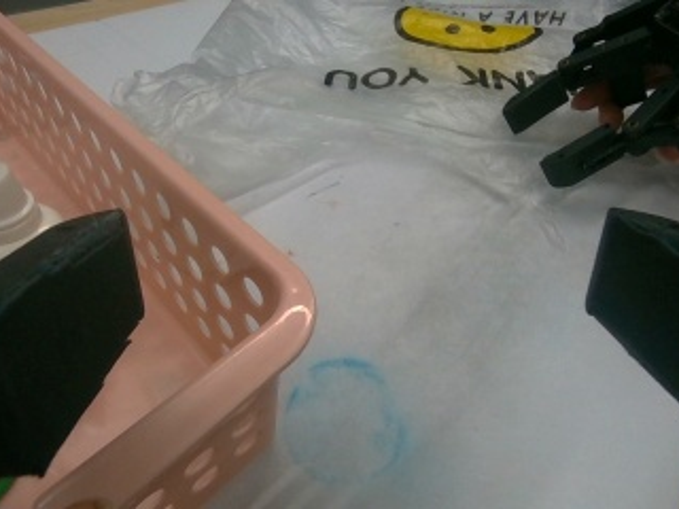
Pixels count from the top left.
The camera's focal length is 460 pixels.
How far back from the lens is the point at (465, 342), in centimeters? Somewhere near 20 cm.
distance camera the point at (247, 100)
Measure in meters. 0.31 m or so.
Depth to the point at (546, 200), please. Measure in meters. About 0.27 m.
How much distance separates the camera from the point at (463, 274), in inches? Roughly 9 in from the viewpoint.
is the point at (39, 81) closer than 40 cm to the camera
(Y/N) Y.
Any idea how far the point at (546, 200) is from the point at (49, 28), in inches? roughly 16 in
